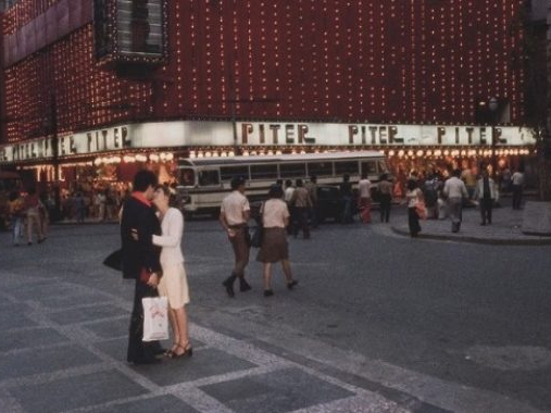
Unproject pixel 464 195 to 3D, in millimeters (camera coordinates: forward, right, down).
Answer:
(17816, 4947, -299)

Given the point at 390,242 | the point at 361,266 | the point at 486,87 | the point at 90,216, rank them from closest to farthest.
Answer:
the point at 361,266
the point at 390,242
the point at 90,216
the point at 486,87

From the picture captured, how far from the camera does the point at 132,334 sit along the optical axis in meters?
6.22

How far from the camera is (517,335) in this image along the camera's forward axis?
6900mm

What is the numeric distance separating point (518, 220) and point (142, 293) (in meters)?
17.2

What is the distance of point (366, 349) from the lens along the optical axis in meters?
6.53

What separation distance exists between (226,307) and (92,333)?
205cm

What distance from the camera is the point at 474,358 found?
20.0ft

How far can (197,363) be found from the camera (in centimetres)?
621

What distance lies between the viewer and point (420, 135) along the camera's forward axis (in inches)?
1765

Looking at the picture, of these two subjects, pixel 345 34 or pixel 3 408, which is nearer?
pixel 3 408

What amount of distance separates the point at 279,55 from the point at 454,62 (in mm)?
14355

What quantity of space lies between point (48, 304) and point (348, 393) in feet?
19.1

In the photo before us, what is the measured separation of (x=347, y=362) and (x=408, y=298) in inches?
130

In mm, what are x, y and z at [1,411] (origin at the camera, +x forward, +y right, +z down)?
(5040, -2023, 1513)

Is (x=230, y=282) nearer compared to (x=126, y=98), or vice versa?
(x=230, y=282)

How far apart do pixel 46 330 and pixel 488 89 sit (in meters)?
44.9

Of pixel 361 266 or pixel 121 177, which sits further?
pixel 121 177

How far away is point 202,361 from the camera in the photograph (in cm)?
628

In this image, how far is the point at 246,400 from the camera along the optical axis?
504cm

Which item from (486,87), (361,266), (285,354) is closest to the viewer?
(285,354)

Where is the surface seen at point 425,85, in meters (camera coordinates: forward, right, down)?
(45.57, 10.03, -8.11)

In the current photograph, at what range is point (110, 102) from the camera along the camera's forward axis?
130ft
